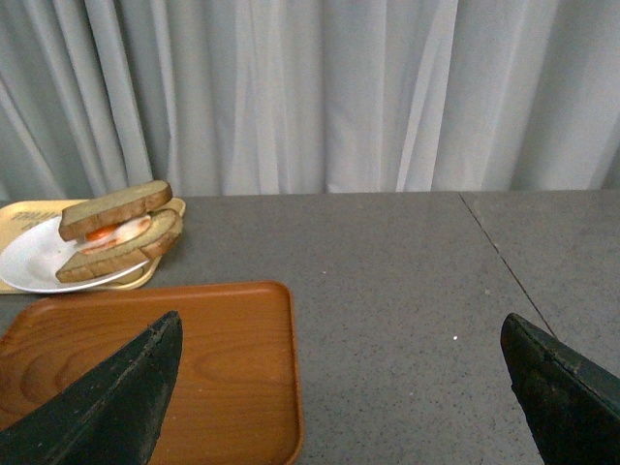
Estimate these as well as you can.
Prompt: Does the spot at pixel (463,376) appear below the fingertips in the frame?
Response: Yes.

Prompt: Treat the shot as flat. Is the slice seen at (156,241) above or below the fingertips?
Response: In the shot, the slice seen at (156,241) is above the fingertips.

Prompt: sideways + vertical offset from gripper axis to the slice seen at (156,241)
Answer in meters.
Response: The gripper should go 0.197 meters left and 0.170 meters down.

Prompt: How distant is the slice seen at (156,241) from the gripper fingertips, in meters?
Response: I'd put it at 0.418 meters.

